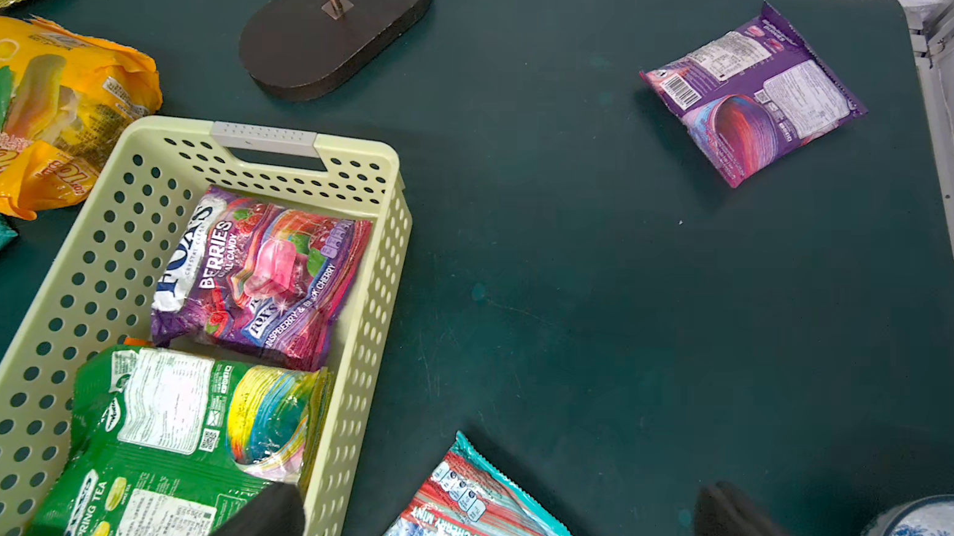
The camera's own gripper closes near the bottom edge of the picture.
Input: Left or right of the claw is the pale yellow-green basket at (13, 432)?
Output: left
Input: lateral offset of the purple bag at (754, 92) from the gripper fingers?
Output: Approximately 24.0 centimetres right.
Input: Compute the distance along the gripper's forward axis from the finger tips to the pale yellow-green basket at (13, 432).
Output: Something like 12.1 centimetres.
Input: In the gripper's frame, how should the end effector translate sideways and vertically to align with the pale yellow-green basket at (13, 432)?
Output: The gripper should go 29.5 centimetres left and 10.6 centimetres down.
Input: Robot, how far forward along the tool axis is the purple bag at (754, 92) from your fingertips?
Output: The purple bag at (754, 92): 35.2 centimetres.
